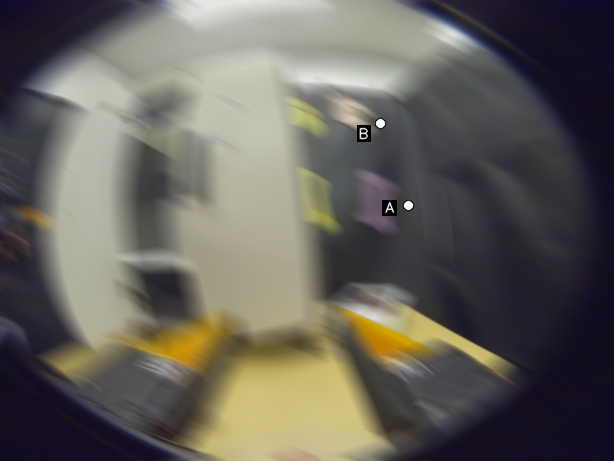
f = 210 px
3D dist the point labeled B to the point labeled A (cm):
57
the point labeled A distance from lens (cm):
99
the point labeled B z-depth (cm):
100
